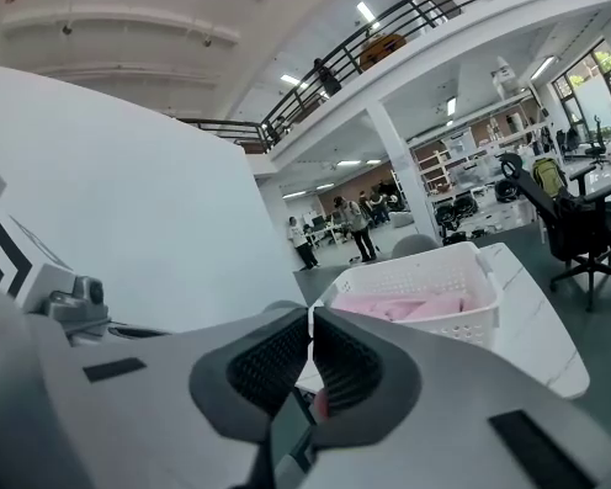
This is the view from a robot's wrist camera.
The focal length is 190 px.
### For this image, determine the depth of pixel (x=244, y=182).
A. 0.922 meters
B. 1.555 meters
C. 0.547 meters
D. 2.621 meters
B. 1.555 meters

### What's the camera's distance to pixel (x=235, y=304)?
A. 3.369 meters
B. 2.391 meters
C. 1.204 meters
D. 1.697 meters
C. 1.204 meters

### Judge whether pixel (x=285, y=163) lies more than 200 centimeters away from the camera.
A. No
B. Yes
B. Yes

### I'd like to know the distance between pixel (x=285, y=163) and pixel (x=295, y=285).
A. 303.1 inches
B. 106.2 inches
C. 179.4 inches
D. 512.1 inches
B. 106.2 inches

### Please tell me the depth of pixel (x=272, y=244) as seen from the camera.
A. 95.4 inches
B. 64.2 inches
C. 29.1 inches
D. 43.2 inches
B. 64.2 inches

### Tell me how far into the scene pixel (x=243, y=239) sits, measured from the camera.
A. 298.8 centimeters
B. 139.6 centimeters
B. 139.6 centimeters

